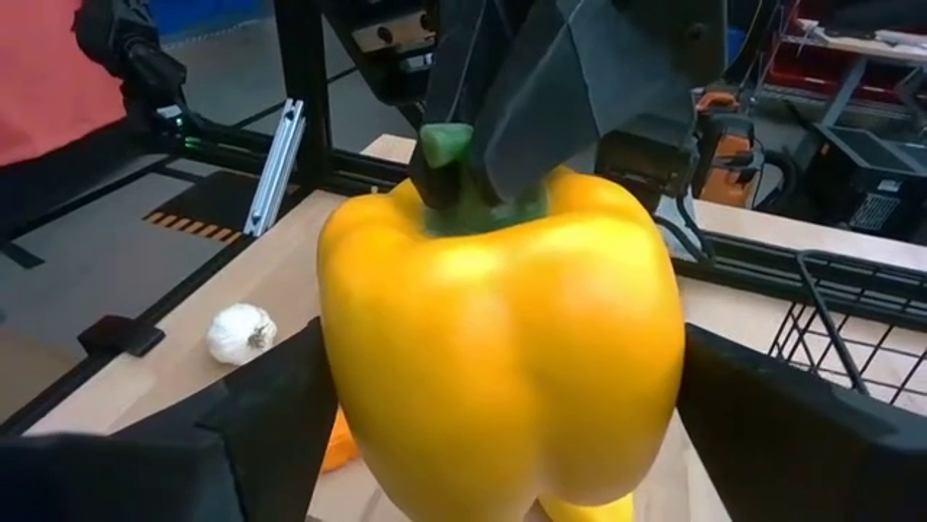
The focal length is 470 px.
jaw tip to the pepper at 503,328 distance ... 3.3 centimetres
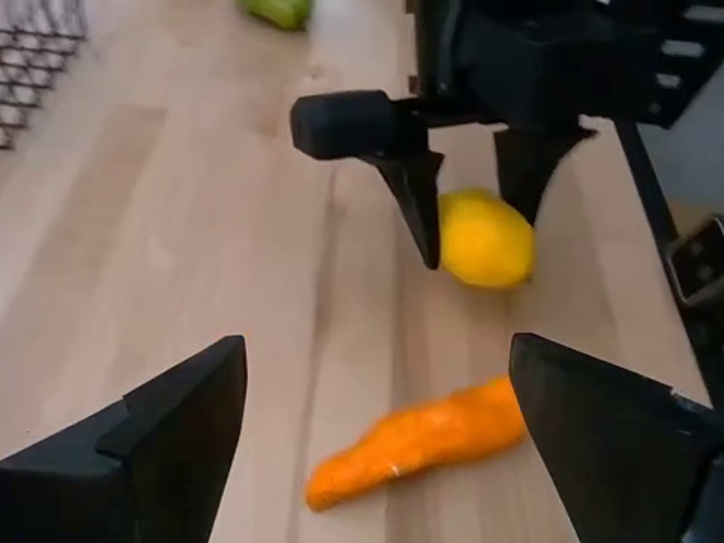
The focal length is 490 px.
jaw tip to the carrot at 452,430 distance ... 14.4 centimetres
